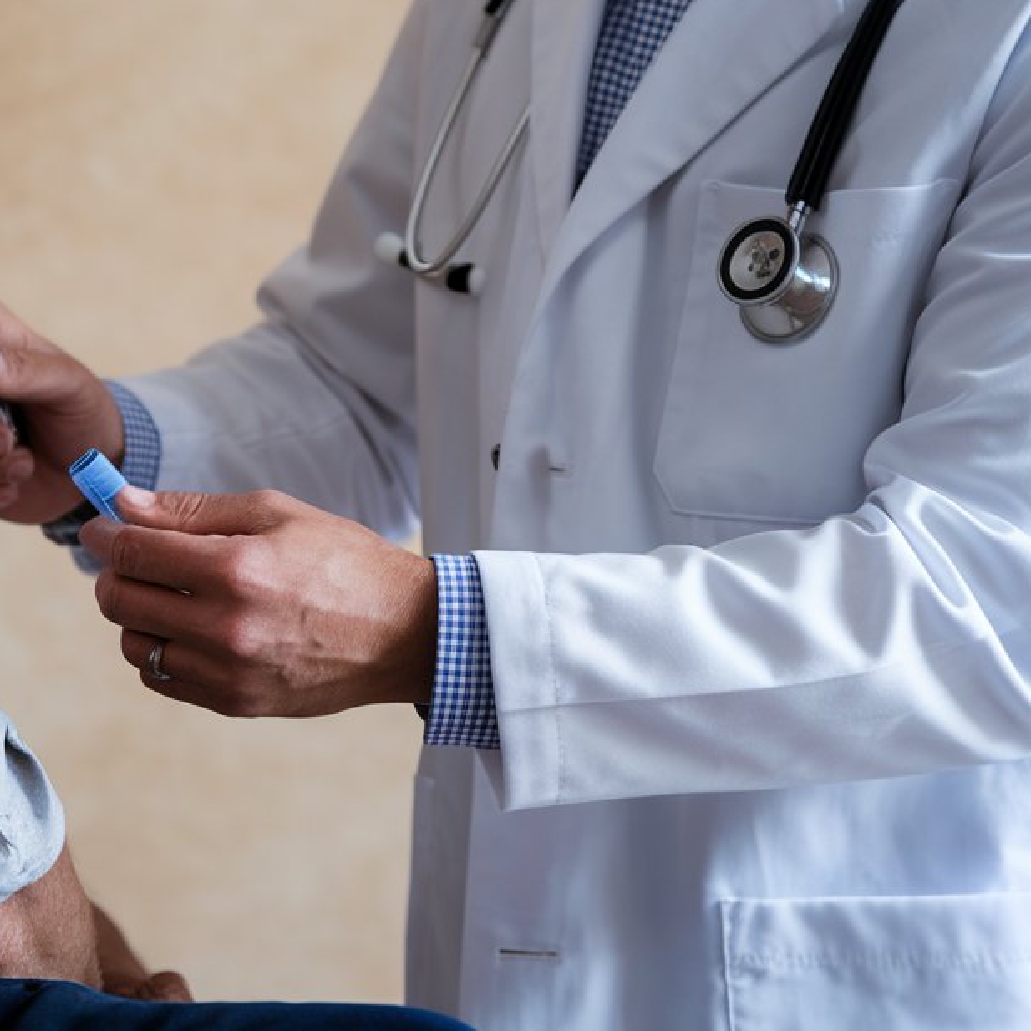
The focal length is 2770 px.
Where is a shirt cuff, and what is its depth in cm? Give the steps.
Position in the image: (462, 660)
Endpoints: (458, 553), (465, 744)
Span in the image = sqrt((465 - 458)**2 + (744 - 553)**2) = 191 px
Real span ~ 7.8 cm
Distance = focal length * real span / span in the image = 2770 * 7.8 / 191 = 113.1 cm
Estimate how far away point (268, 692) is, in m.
1.108
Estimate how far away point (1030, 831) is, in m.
1.201
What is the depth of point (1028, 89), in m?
1.162
